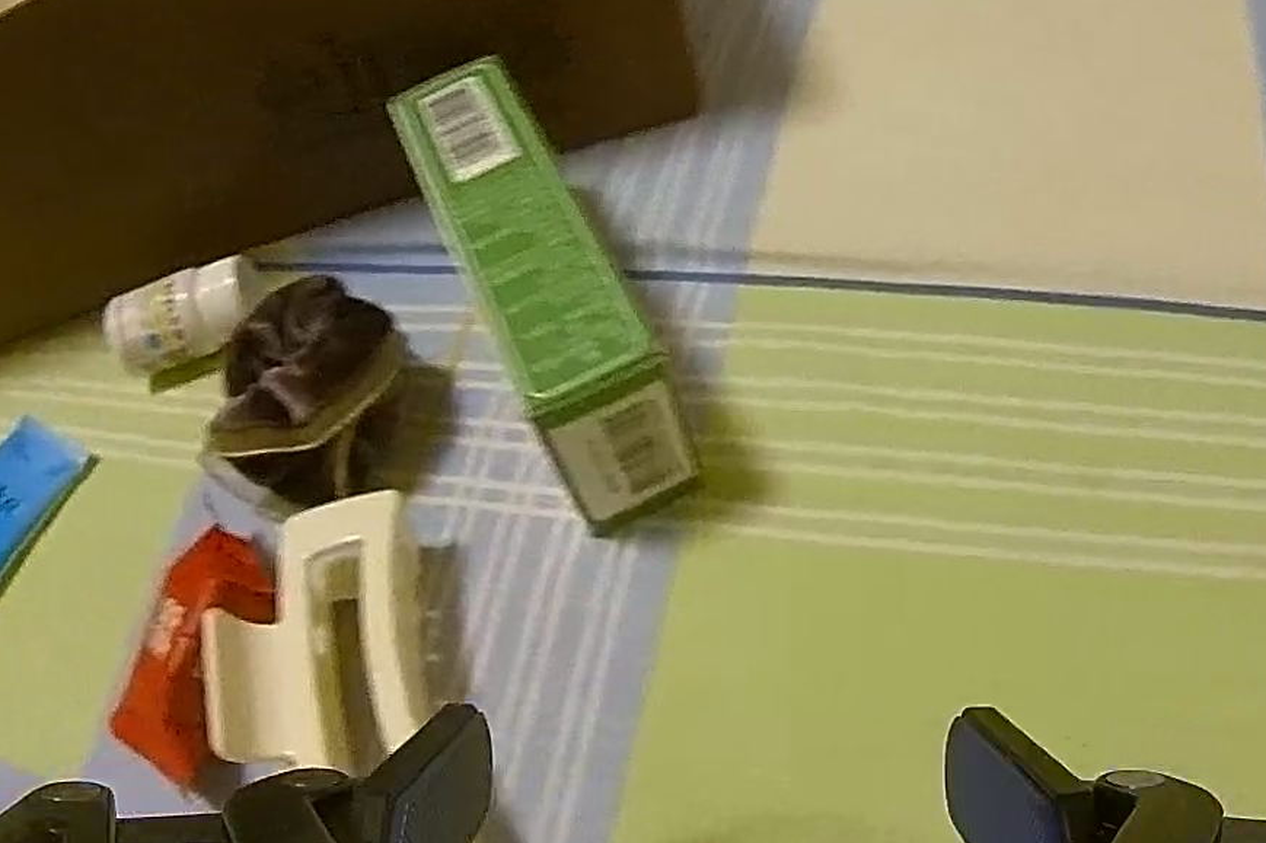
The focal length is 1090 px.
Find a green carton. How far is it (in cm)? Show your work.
Position in the image: (587, 370)
Opposite edges: (486, 321), (611, 260)
Apparent span = sqrt((611 - 486)^2 + (321 - 260)^2) = 139 px
Physical span ≈ 3.0 cm
Depth = focal length * physical span / apparent span = 1090 * 3.0 / 139 = 23.5 cm
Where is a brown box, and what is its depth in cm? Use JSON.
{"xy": [126, 41], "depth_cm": 24.8}
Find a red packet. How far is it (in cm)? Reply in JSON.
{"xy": [158, 718], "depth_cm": 22.5}
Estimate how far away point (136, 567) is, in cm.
27.8
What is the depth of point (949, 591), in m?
0.237
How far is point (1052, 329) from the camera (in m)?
0.267
